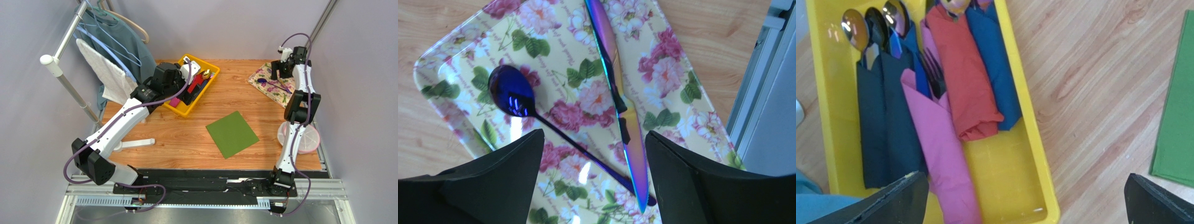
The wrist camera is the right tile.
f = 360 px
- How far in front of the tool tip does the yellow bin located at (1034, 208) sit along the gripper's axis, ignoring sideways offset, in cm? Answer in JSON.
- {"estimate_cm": 12.0}
